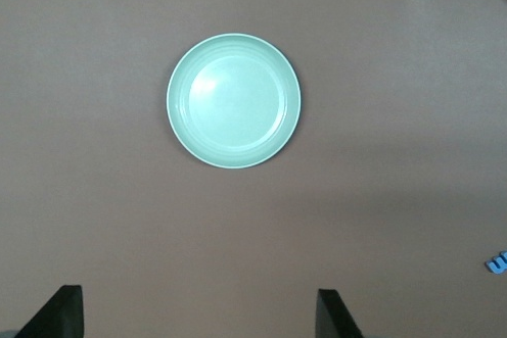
What's the camera depth reading for the pale mint-green round plate, in millimetres? Digits only.
609

Is the breadth of the pale mint-green round plate smaller than 400 millimeters?
yes

